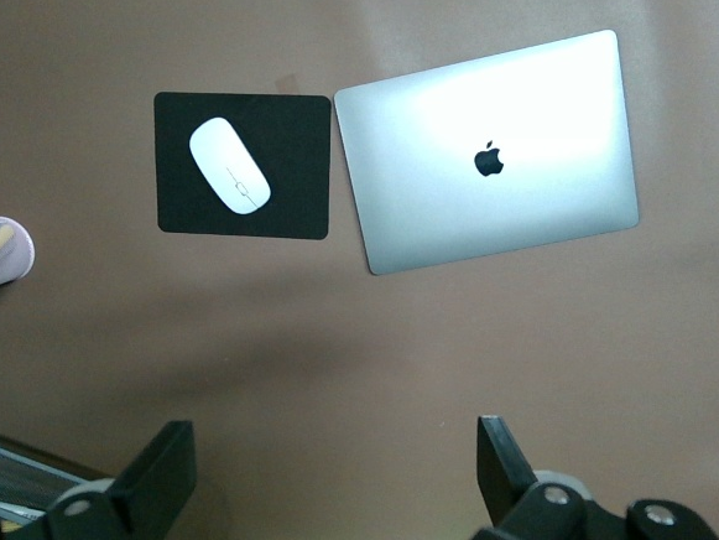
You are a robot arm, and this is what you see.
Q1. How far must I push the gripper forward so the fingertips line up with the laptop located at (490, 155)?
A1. 37.4 centimeters

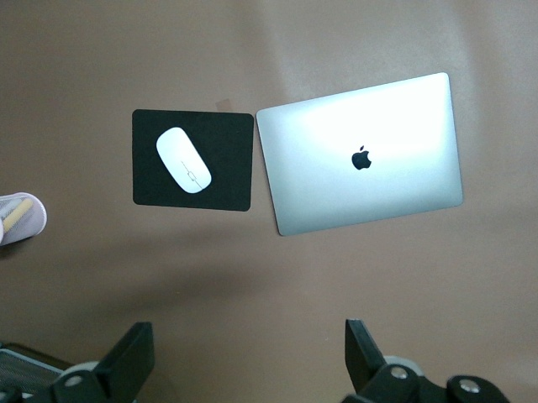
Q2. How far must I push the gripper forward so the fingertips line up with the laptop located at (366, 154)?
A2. 37.0 centimeters

